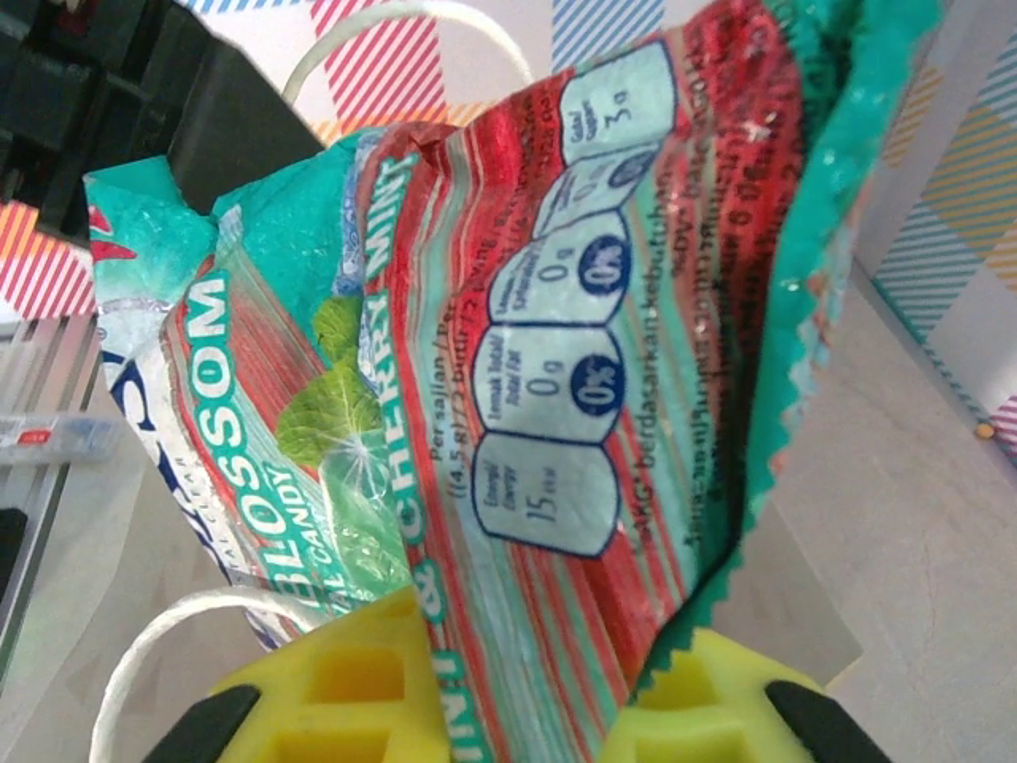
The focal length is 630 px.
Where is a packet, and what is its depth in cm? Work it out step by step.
Pixel: (588, 309)
Opposite edges: (448, 724), (668, 32)
Apparent size = sqrt((668 - 448)^2 + (724 - 32)^2) = 726 px
Actual size ≈ 6.9 cm
Distance from the camera = focal length * actual size / apparent size = 630 * 6.9 / 726 = 6.0 cm
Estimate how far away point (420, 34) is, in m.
0.459
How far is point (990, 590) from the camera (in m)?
0.404
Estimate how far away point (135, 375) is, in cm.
10.5
